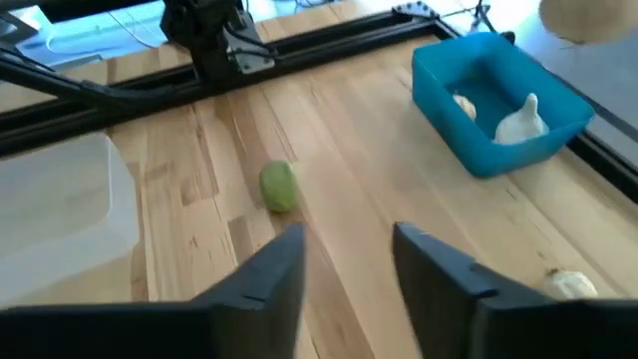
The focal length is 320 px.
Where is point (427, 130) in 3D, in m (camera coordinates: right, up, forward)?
(0.132, 0.064, 0.418)

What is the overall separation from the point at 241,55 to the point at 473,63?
1.107 feet

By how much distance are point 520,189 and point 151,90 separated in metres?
0.52

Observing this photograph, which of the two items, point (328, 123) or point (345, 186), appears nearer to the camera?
point (345, 186)

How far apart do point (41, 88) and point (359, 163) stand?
0.39m

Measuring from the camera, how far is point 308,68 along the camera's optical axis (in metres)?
0.51

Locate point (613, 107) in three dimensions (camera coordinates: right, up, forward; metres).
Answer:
(1.472, 0.371, 1.632)

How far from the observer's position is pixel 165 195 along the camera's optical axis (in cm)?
37.7

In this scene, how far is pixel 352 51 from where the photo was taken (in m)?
0.52

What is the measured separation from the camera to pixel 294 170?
1.281ft

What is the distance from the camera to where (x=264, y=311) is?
54mm

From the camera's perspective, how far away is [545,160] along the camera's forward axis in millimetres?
377

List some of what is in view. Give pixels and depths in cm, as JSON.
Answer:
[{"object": "blue basket", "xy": [498, 110], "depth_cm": 42.8}]

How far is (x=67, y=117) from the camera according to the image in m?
0.45

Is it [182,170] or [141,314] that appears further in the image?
[182,170]

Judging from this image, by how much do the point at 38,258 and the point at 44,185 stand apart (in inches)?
4.96

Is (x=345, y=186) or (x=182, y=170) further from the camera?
(x=182, y=170)

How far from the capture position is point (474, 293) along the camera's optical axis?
6.1 cm
